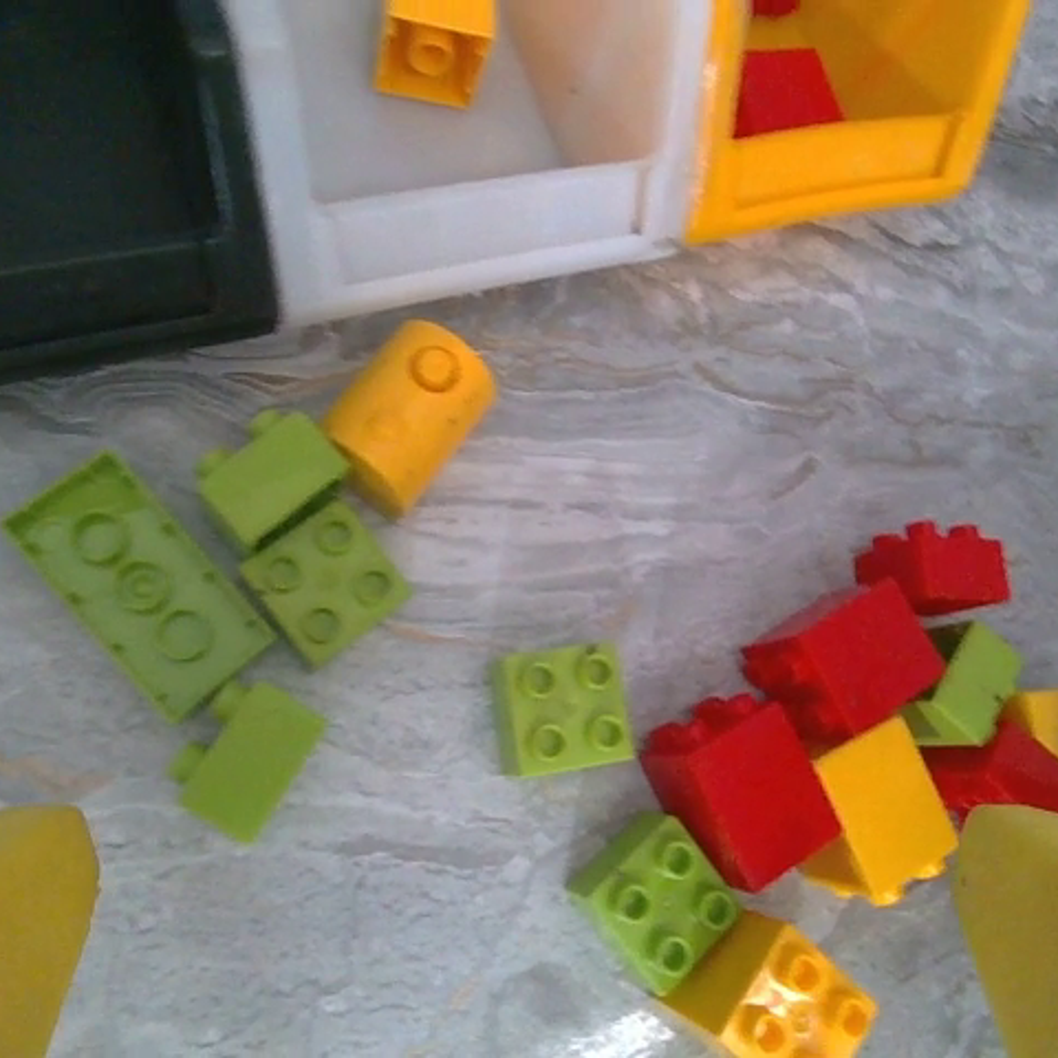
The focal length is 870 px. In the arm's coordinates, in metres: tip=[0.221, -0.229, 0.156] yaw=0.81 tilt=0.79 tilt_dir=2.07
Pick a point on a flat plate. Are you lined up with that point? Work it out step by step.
Flat plate: at (137, 585)
Spot straight below the gripper: (362, 819)
Error right in the image ≈ -0.059 m
Error up in the image ≈ 0.055 m
Image right, in the arm's axes = (cos(yaw), sin(yaw)) = (cos(0.81), sin(0.81)) = (0.689, 0.724)
Image up, in the arm's axes = (-sin(yaw), cos(yaw)) = (-0.724, 0.689)
Move = error right × image right + error up × image up = -0.059 × (0.689, 0.724) + 0.055 × (-0.724, 0.689) = (-0.080, -0.005) m
Goal = tip + move = (0.221, -0.229) + (-0.080, -0.005) = (0.141, -0.234) m
Distance to move = √((-0.080)² + (-0.005)²) = 0.080 m
Lined up (within 0.02 m)? 0.080 ≥ 0.02, so no
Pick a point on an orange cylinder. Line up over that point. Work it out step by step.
Orange cylinder: at (408, 413)
Spot straight below the gripper: (362, 819)
Error right in the image ≈ 0.003 m
Error up in the image ≈ 0.100 m
Image right, in the arm's axes = (cos(yaw), sin(yaw)) = (cos(0.81), sin(0.81)) = (0.689, 0.724)
Image up, in the arm's axes = (-sin(yaw), cos(yaw)) = (-0.724, 0.689)
Move = error right × image right + error up × image up = 0.003 × (0.689, 0.724) + 0.100 × (-0.724, 0.689) = (-0.070, 0.071) m
Goal = tip + move = (0.221, -0.229) + (-0.070, 0.071) = (0.151, -0.158) m
Distance to move = √((-0.070)² + 0.071²) = 0.100 m
Lined up to begin with (within 0.02 m)? 0.100 ≥ 0.02, so no
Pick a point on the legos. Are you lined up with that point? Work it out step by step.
Legos: at (843, 657)
Spot straight below the gripper: (362, 819)
Error right in the image ≈ 0.126 m
Error up in the image ≈ 0.042 m
Image right, in the arm's axes = (cos(yaw), sin(yaw)) = (cos(0.81), sin(0.81)) = (0.689, 0.724)
Image up, in the arm's axes = (-sin(yaw), cos(yaw)) = (-0.724, 0.689)
Move = error right × image right + error up × image up = 0.126 × (0.689, 0.724) + 0.042 × (-0.724, 0.689) = (0.056, 0.120) m
Goal = tip + move = (0.221, -0.229) + (0.056, 0.120) = (0.277, -0.109) m
Distance to move = √(0.056² + 0.120²) = 0.132 m
Lined up (within 0.02 m)? 0.132 ≥ 0.02, so no
